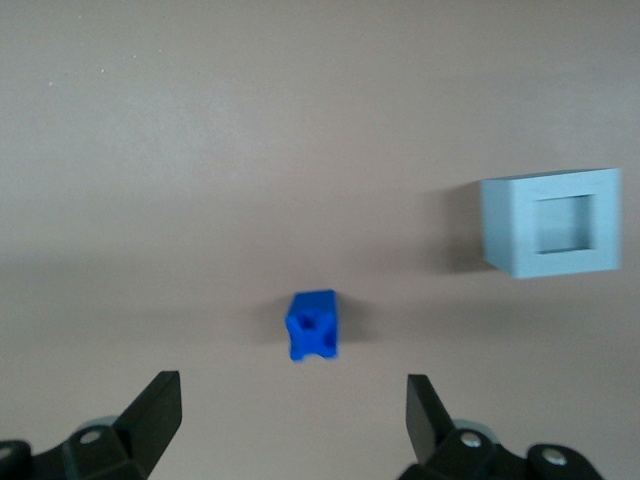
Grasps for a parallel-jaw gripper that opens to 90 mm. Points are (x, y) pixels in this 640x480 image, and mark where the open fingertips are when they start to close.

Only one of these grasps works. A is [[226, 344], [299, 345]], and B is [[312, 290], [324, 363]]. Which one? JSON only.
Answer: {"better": "B", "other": "finger_hits_object"}

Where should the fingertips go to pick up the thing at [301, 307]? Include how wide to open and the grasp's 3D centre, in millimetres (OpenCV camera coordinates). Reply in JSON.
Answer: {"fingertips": [[280, 332], [348, 326]], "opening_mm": 69, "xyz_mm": [-11, 89, 387]}

